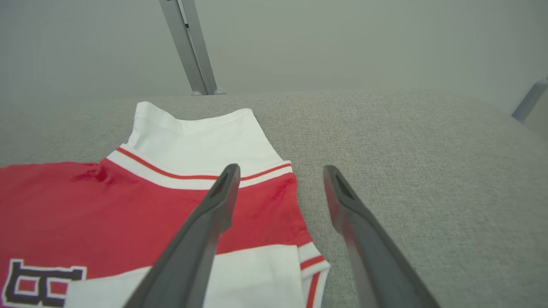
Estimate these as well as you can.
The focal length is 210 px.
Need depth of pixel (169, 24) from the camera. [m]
0.506m
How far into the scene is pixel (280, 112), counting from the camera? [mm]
259mm
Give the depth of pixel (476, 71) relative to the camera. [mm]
549mm
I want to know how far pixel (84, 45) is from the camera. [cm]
54.0cm
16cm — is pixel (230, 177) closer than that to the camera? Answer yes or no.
Yes
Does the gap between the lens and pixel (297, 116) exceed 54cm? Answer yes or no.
No
